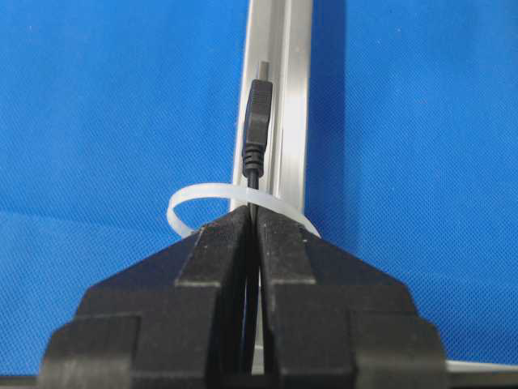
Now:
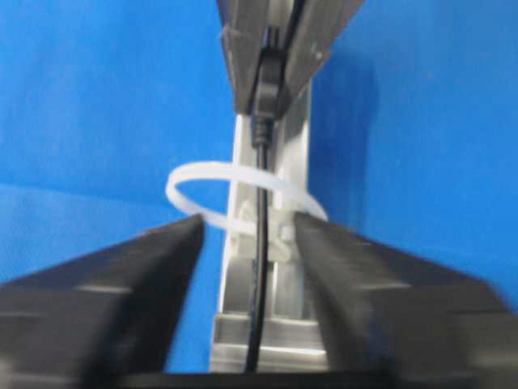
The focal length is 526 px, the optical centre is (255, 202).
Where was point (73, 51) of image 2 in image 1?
[73, 81]
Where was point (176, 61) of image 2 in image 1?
[173, 88]
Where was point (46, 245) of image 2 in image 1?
[47, 272]
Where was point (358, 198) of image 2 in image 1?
[357, 217]
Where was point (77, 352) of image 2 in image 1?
on the gripper
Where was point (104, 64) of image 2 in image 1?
[104, 93]
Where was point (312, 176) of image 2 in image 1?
[311, 197]
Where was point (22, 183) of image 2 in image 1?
[23, 211]
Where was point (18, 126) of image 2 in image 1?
[19, 155]
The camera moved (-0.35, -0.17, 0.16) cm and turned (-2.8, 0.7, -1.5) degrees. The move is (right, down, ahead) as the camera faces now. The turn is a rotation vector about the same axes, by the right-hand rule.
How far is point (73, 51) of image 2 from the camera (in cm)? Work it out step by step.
In image 1: (73, 81)
Lens distortion: small
With the camera's turn undone = (73, 81) rotated by (2.8, -0.7, 1.5) degrees = (67, 48)
Parallax in x = 67 - 73 = -6 px, too small to triangulate
Estimated depth ≈ 24.9 cm
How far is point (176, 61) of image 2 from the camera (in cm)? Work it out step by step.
In image 1: (173, 88)
Lens distortion: small
With the camera's turn undone = (173, 88) rotated by (2.8, -0.7, 1.5) degrees = (169, 58)
Parallax in x = 169 - 176 = -7 px, too small to triangulate
Estimated depth ≈ 25.1 cm
